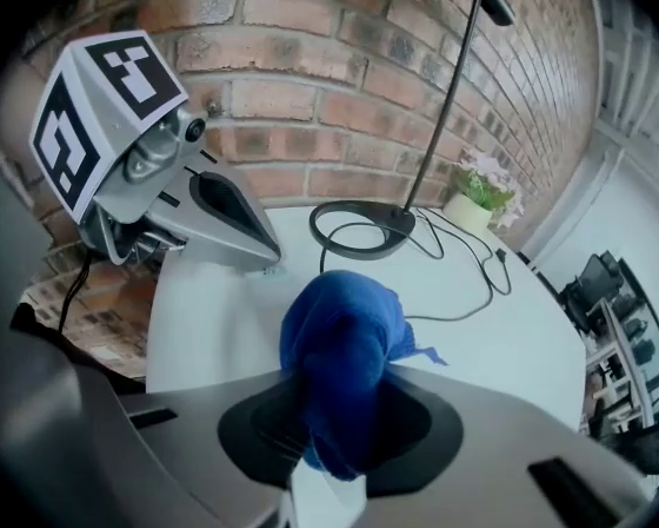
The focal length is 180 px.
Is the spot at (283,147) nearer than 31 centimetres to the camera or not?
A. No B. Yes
B.
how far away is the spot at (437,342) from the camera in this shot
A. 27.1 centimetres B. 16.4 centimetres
B.
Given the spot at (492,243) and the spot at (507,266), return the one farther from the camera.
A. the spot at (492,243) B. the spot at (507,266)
A.
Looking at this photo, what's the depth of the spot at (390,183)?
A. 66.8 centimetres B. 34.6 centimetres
B.
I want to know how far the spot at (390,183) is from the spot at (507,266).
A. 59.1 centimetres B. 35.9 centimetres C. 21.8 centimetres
B.
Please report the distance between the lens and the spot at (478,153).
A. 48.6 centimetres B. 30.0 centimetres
B.
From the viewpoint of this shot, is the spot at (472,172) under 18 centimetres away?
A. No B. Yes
A.
